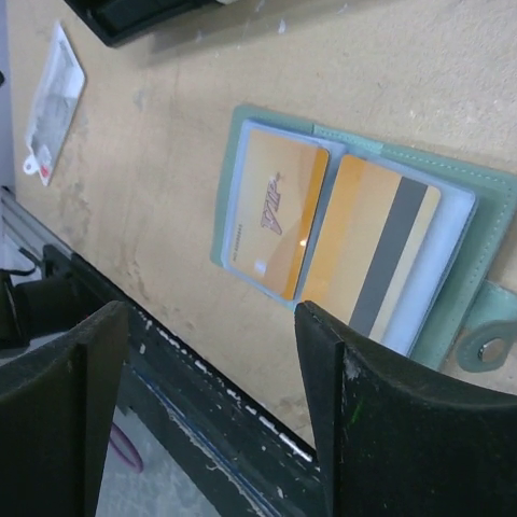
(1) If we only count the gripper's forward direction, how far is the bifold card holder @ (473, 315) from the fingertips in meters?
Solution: 0.011 metres
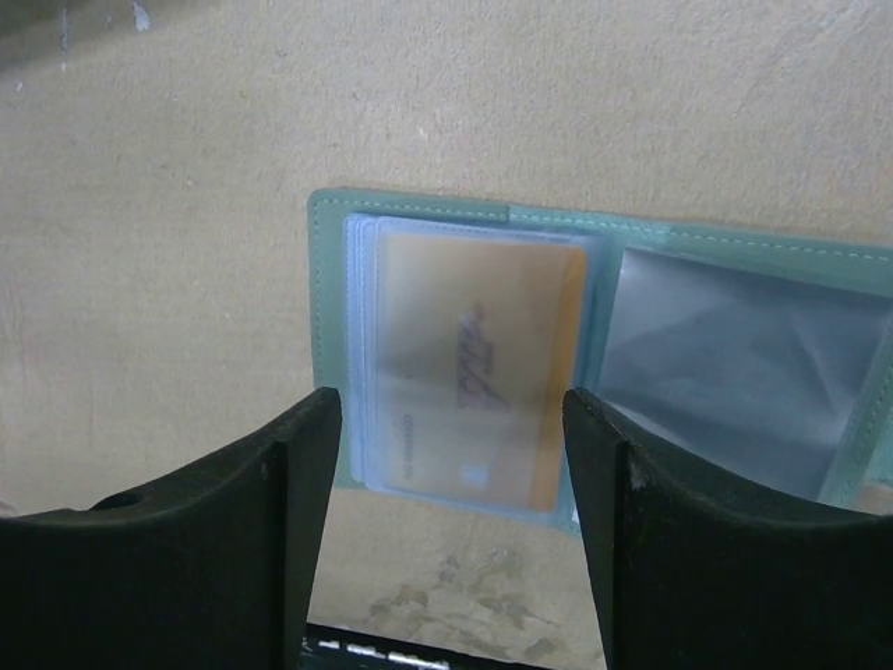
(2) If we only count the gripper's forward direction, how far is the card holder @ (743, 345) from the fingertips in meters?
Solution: 0.012 metres
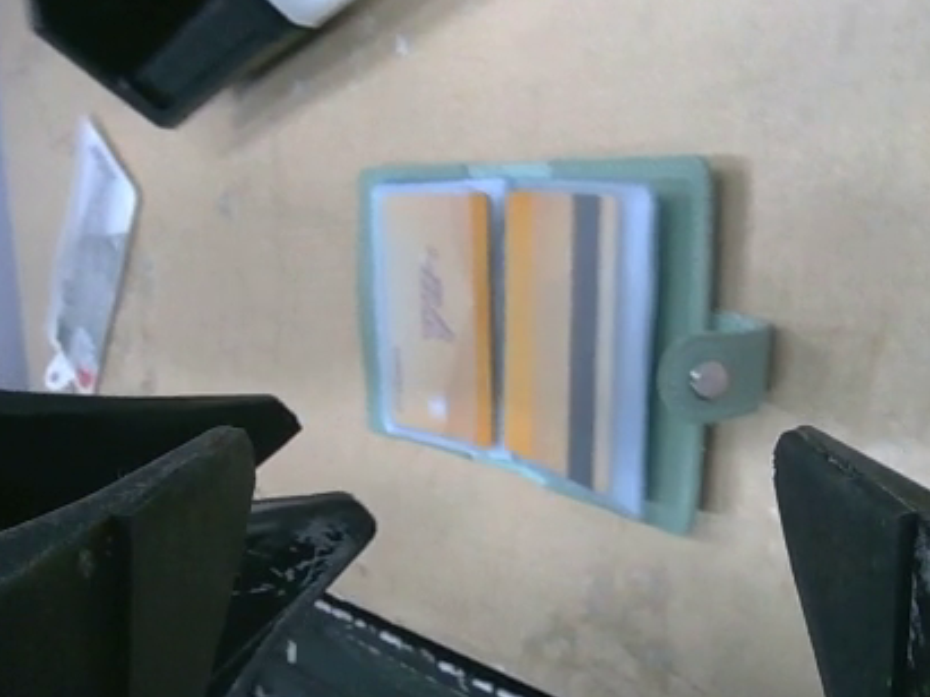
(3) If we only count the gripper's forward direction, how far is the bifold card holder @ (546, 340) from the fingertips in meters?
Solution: 0.094 metres
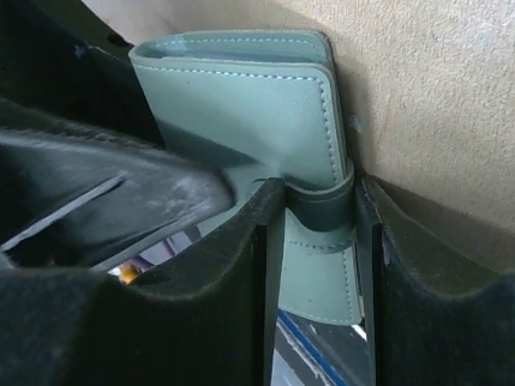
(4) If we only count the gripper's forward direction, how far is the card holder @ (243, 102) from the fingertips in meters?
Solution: 0.014 metres
